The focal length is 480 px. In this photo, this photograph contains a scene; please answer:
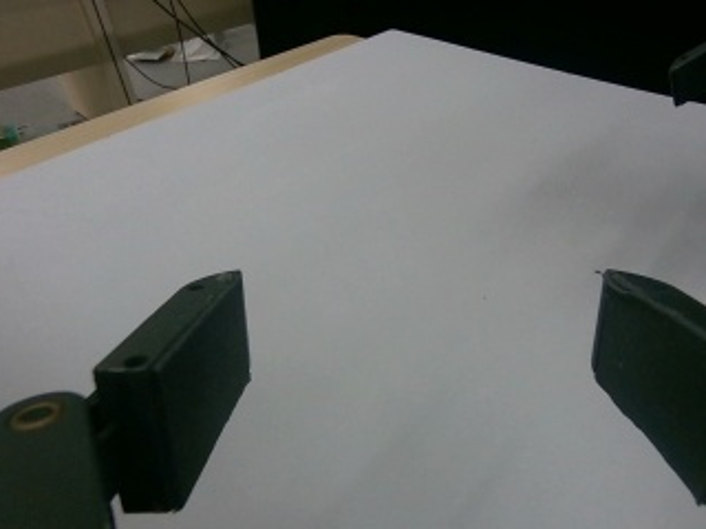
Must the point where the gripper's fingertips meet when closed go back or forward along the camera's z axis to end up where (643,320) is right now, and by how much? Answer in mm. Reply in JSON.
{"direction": "back", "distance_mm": 31}

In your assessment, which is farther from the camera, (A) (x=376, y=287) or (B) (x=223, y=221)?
(B) (x=223, y=221)

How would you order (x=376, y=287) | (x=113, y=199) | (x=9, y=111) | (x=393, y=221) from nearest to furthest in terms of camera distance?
(x=376, y=287), (x=393, y=221), (x=113, y=199), (x=9, y=111)

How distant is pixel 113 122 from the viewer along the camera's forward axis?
1.604 feet

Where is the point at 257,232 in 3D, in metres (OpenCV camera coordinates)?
(-0.062, -0.021, 0.317)

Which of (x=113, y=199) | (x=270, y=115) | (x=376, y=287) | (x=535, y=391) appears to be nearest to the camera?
(x=535, y=391)

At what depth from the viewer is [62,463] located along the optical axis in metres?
0.055

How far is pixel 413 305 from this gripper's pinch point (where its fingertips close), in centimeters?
15.4

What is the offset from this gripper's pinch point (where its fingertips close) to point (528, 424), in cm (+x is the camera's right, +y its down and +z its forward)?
(6.1, 6.5, 9.7)

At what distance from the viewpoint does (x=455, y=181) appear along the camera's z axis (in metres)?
0.356

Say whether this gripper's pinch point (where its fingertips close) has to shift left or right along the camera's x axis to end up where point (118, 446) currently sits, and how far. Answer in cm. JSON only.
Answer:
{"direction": "left", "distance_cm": 5.1}

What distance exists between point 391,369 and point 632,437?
11.1cm

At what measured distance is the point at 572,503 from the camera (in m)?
0.182

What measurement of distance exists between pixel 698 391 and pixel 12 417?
97 mm

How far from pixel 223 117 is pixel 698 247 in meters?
0.393

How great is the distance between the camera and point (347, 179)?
1.189 feet

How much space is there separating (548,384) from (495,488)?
6.0 centimetres

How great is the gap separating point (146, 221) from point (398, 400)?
214mm

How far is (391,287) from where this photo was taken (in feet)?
0.901

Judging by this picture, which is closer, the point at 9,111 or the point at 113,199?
the point at 113,199

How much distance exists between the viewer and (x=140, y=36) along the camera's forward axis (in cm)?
149.4

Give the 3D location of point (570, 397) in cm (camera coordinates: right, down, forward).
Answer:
(10.2, 6.2, 21.7)

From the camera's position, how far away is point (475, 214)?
0.324m

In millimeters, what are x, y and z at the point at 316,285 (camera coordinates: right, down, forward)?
(-20, 12, 278)

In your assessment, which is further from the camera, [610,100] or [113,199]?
[610,100]

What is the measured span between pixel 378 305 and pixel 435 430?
0.080 m

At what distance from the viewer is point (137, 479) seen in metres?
0.071
